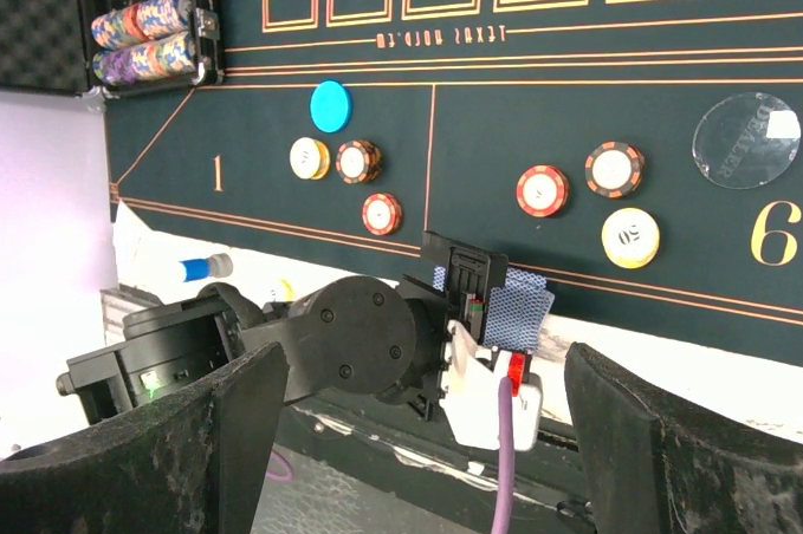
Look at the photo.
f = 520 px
Centering the tool tip on the white-yellow chip at column 632, row 235 calls for a sideways translation of 14.4cm right.
The blue disc is located 43.5cm from the end effector's fingertips.
Measured along the approach axis, the fingertips are short of the white-yellow chip at column 632, row 235 by 19.1cm.
